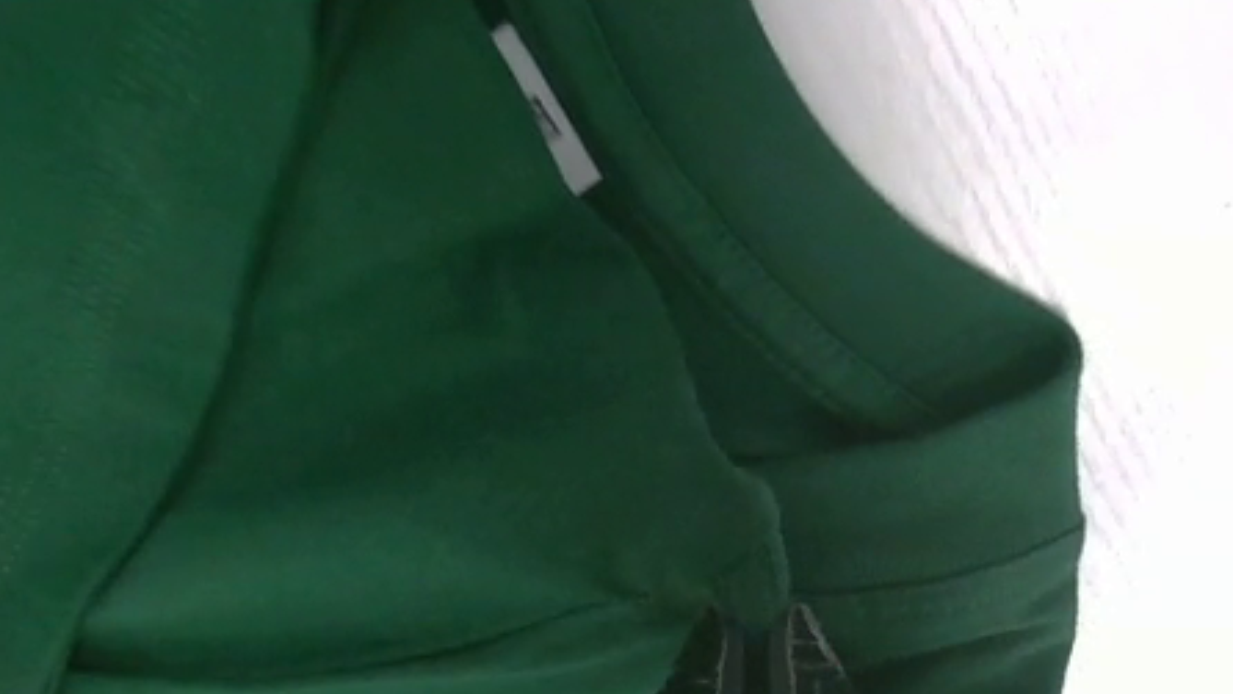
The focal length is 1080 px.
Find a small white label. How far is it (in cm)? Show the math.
Position in the image: (570, 150)
Edges: (499, 26), (587, 185)
Span in pixels = √((587 − 499)² + (185 − 26)²) = 182 px
Real span ≈ 2.4 cm
Depth = focal length × real span / span in pixels = 1080 × 2.4 / 182 = 14.2 cm
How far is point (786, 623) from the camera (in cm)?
13.5
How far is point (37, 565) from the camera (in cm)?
18.9
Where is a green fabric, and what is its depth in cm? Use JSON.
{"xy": [330, 460], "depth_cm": 17.8}
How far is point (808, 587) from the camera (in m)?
0.183
